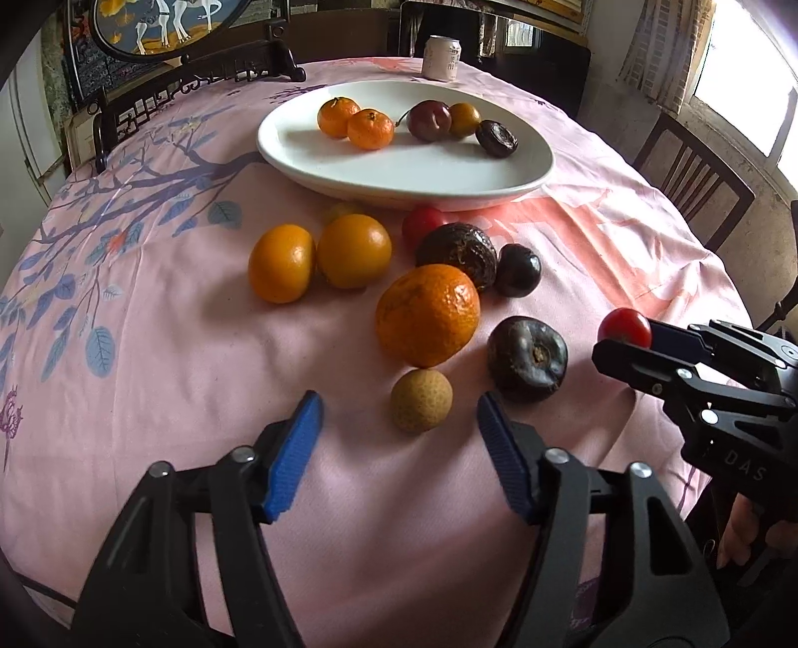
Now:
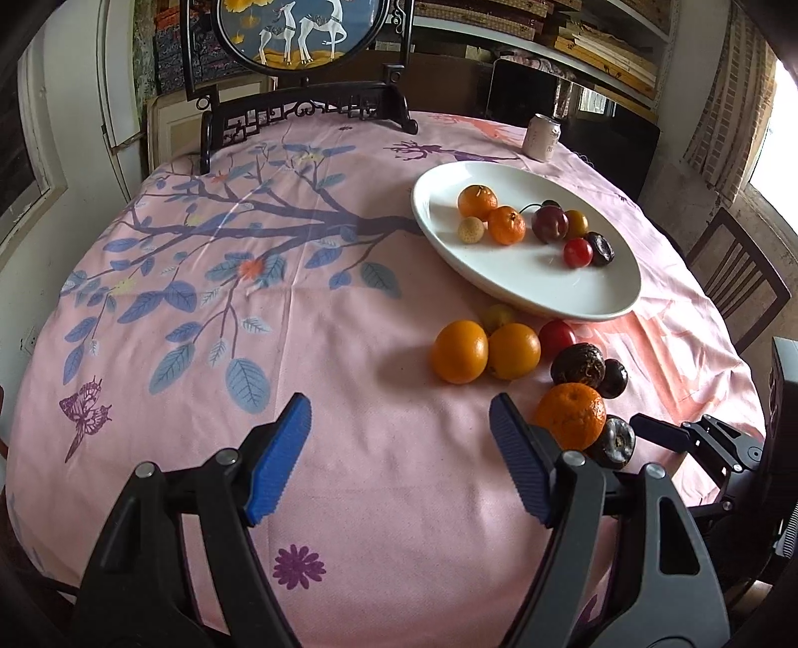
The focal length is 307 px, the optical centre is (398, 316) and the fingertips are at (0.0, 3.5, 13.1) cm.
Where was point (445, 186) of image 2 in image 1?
[308, 111]
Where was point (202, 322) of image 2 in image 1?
[77, 304]
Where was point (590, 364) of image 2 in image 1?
[463, 247]
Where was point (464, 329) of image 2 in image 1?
[277, 237]
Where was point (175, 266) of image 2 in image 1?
[65, 263]
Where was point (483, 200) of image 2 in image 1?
[339, 110]
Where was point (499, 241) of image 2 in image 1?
[362, 146]
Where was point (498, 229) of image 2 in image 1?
[356, 133]
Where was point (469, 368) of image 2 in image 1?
[287, 280]
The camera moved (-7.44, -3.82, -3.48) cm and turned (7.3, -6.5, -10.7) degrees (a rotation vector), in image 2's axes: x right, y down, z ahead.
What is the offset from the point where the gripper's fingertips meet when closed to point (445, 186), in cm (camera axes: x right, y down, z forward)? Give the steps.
Match in image 1: (308, 111)
Lens distortion: too large to triangulate
Depth by eye: about 31.6 cm
Right of the camera: about 5.2 cm
Down from the camera: about -14.4 cm
Offset = (right, down, depth) - fingertips = (5.2, -14.4, 31.6) - (0.0, 3.5, 13.1) = (5.2, -17.9, 18.5) cm
Between the fingers? no
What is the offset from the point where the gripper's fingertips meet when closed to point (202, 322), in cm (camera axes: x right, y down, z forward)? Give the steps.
Match in image 1: (77, 304)
Lens distortion: too large to triangulate
Depth by eye: about 19.5 cm
Right of the camera: about -14.6 cm
Down from the camera: about 0.5 cm
Offset = (right, down, depth) - fingertips = (-14.6, 0.5, 19.5) - (0.0, 3.5, 13.1) = (-14.6, -3.0, 6.4) cm
Between the fingers? no
